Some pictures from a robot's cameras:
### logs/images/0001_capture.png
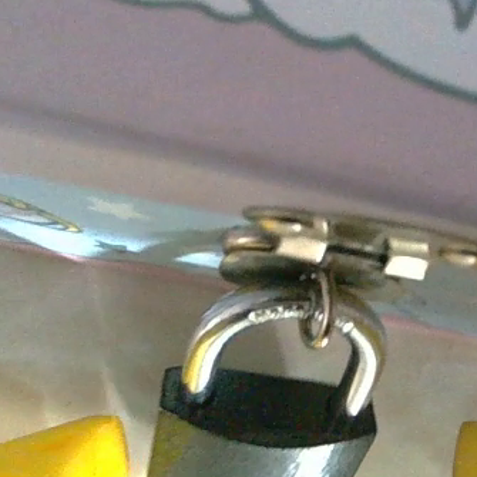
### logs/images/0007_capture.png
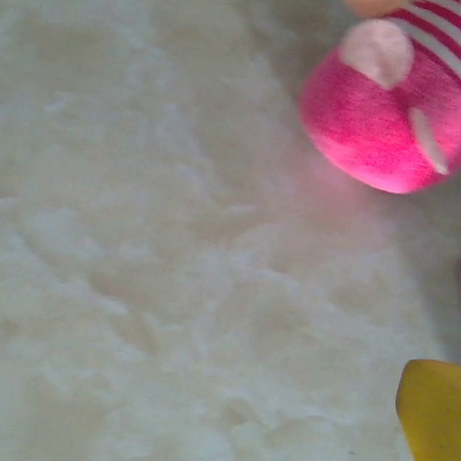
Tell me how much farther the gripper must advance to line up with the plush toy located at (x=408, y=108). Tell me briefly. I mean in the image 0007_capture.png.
Approximately 13.1 cm.
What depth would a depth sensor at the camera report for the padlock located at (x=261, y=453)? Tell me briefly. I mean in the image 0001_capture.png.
Approximately 7.7 cm.
